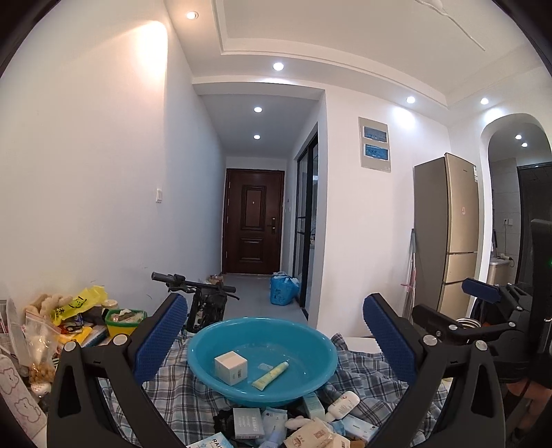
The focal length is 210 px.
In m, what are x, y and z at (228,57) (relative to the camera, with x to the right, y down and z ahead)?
(-0.390, -1.460, 1.281)

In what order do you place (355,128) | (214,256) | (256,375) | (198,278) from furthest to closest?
(214,256) → (198,278) → (355,128) → (256,375)

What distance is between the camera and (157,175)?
1260 millimetres

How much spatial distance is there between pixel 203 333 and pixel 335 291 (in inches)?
57.42

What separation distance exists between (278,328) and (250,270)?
3.901 metres

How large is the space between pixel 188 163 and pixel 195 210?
23.80 inches

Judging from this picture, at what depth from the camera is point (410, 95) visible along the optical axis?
147.5cm

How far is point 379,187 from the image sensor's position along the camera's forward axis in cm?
171.5

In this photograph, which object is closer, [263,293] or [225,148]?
[263,293]

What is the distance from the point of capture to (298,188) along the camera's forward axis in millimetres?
3315

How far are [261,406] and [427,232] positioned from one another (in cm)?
191.6

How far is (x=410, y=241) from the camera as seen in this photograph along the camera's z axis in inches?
69.75

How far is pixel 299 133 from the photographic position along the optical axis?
2.879 meters

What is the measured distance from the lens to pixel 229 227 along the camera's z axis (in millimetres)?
4326

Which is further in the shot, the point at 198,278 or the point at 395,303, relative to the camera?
the point at 198,278

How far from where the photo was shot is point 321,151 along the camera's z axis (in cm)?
185.0

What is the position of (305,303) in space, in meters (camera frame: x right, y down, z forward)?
(0.401, 0.941, 2.716)
